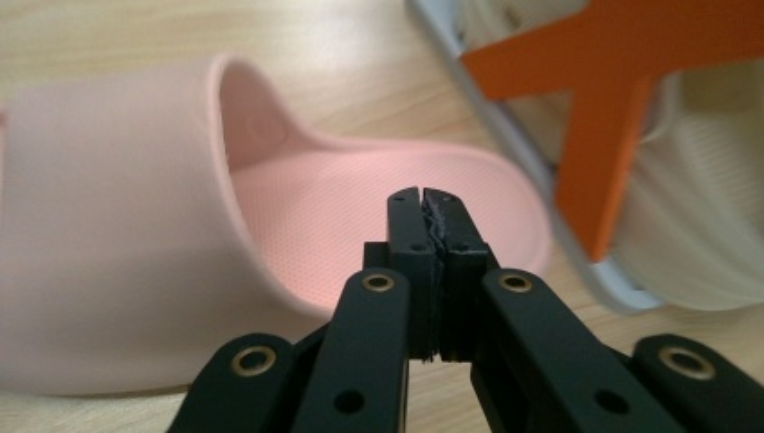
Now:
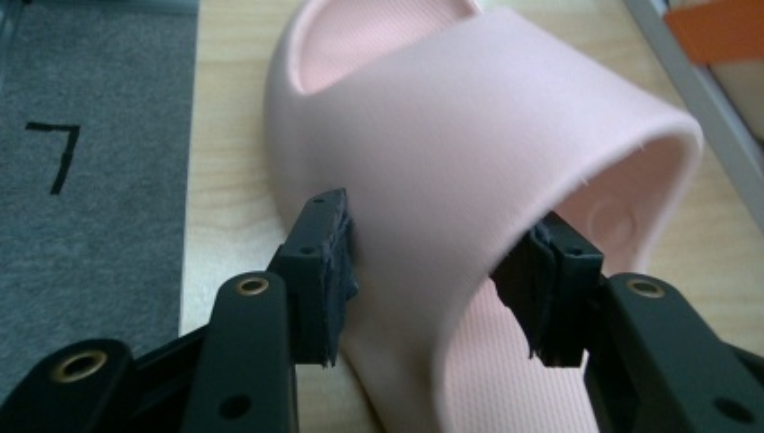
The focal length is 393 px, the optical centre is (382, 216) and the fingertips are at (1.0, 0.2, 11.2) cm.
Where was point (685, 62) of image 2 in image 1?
[481, 98]
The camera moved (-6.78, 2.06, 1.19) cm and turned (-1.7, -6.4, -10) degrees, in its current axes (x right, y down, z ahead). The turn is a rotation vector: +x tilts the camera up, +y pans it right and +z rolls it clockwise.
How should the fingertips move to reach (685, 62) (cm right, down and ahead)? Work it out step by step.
In image 1: (481, 98)
Lens distortion: small
Without the rotation = (481, 98) rotated by (1.7, 6.4, 10) degrees = (551, 104)
Shift in x = 551 - 685 = -134 px
Pixels from centre = 551 - 382 = 169 px
Depth = (focal length × move right - pixels from centre × move ahead) / shift = (393 × (-6.78) - 169 × 1.19) / (-134) = (-2664.54 - 201.11) / (-134) = -2865.65 / (-134) = 21.4 cm
Right of the camera ≈ 16.8 cm
Down from the camera ≈ -8.5 cm
From the fingertips = (right, down, depth) - fingertips = (16.8, -8.5, 21.4) - (1.0, 0.2, 11.2) = (15.8, -8.7, 10.2) cm
Between the fingers? no
